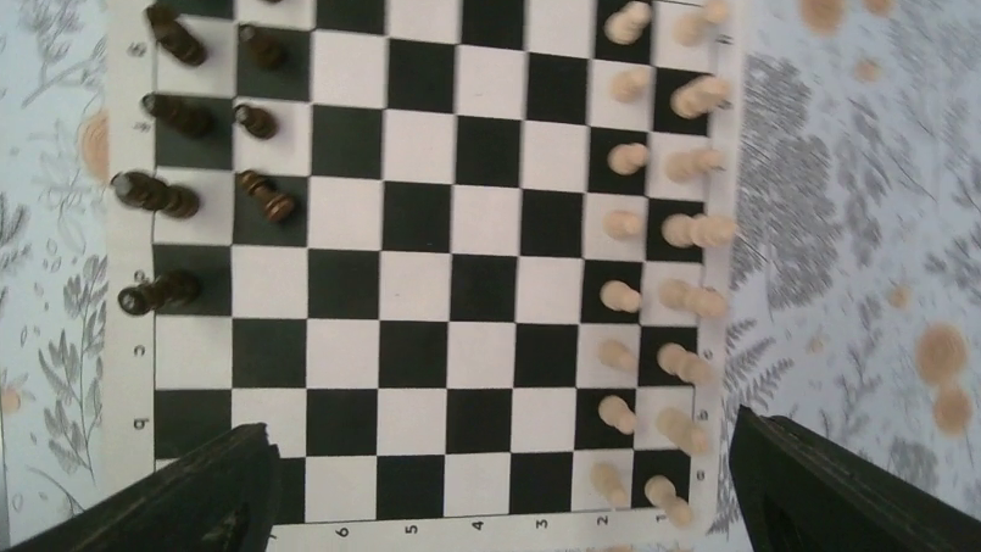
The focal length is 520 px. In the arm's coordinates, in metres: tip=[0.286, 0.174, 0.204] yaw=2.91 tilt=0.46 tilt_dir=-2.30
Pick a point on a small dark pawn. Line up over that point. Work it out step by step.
Small dark pawn: at (278, 204)
Going straight down, the gripper lands at: (438, 314)
Error right in the image ≈ -0.078 m
Error up in the image ≈ 0.059 m
Image right, in the arm's axes = (cos(yaw), sin(yaw)) = (cos(2.91), sin(2.91)) = (-0.973, 0.230)
Image up, in the arm's axes = (-sin(yaw), cos(yaw)) = (-0.230, -0.973)
Move = error right × image right + error up × image up = -0.078 × (-0.973, 0.230) + 0.059 × (-0.230, -0.973) = (0.062, -0.075) m
Target = tip + move = (0.286, 0.174) + (0.062, -0.075) = (0.348, 0.099) m
Distance to move = √(0.062² + (-0.075)²) = 0.097 m
Already lined up (within 0.02 m)? 0.097 ≥ 0.02, so no
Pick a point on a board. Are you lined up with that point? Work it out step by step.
Board: at (394, 327)
Going straight down, the gripper lands at: (438, 314)
Error right in the image ≈ -0.023 m
Error up in the image ≈ -0.006 m
Image right, in the arm's axes = (cos(yaw), sin(yaw)) = (cos(2.91), sin(2.91)) = (-0.973, 0.230)
Image up, in the arm's axes = (-sin(yaw), cos(yaw)) = (-0.230, -0.973)
Move = error right × image right + error up × image up = -0.023 × (-0.973, 0.230) + (-0.006) × (-0.230, -0.973) = (0.024, 0.001) m
Target = tip + move = (0.286, 0.174) + (0.024, 0.001) = (0.310, 0.175) m
Distance to move = √(0.024² + 0.001²) = 0.024 m
Lined up (within 0.02 m)? 0.024 ≥ 0.02, so no
